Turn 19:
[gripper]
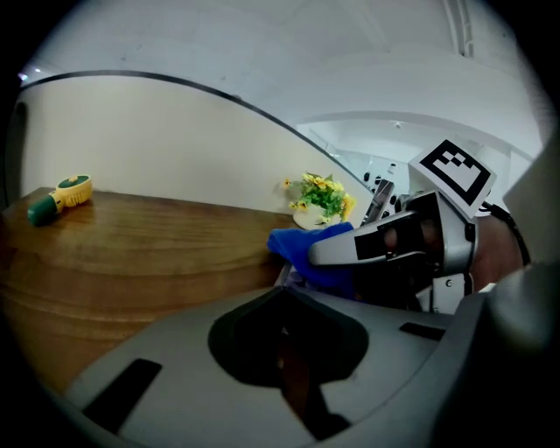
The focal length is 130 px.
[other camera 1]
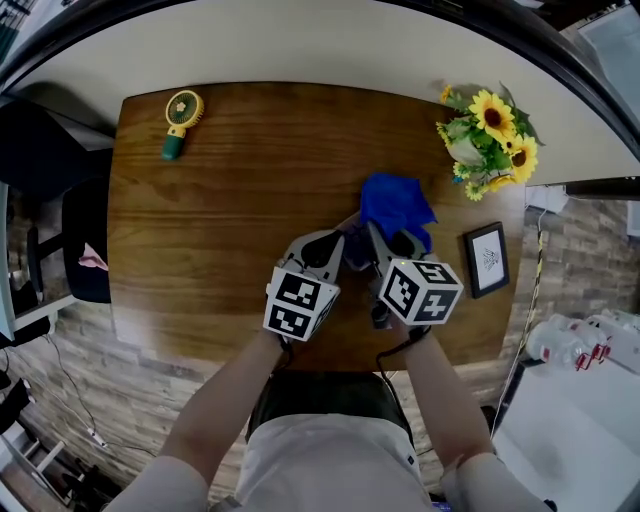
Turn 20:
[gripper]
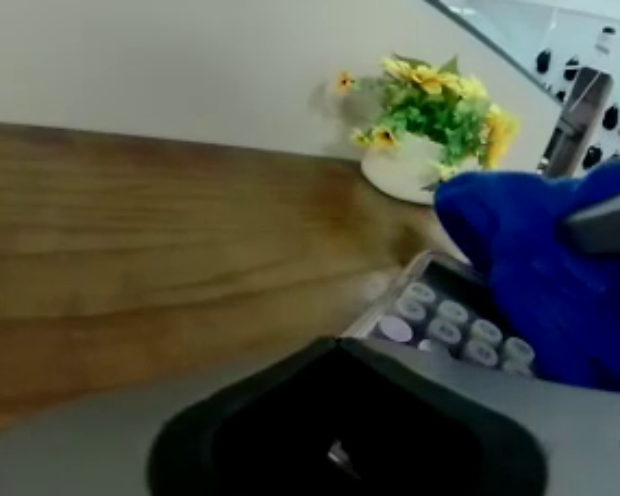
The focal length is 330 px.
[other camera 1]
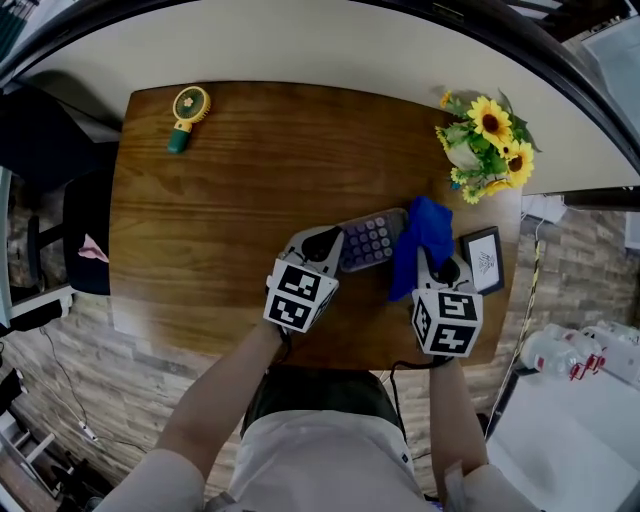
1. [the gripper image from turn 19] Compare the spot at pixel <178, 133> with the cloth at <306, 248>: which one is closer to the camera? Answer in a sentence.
In the depth comparison of the spot at pixel <178, 133> and the cloth at <306, 248>, the closer one is the cloth at <306, 248>.
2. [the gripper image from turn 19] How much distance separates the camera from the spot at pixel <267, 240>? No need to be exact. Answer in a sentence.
Looking through the camera, the spot at pixel <267, 240> is about 10 in away.
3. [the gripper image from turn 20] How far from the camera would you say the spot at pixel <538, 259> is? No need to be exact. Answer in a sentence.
The distance between the camera and the spot at pixel <538, 259> comes out to 7 in.
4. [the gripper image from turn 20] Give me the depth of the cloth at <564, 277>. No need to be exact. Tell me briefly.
The cloth at <564, 277> sits 6 in from the camera.
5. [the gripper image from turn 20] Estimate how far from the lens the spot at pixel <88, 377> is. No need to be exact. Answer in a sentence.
Seen from the camera, the spot at pixel <88, 377> lies at a depth of 5 in.
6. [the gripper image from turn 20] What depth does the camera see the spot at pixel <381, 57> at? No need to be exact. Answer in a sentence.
The distance from the camera to the spot at pixel <381, 57> is 15 in.
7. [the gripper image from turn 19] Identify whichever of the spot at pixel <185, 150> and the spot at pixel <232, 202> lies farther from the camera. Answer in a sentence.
Between the spot at pixel <185, 150> and the spot at pixel <232, 202>, the more distant from the lens is the spot at pixel <232, 202>.
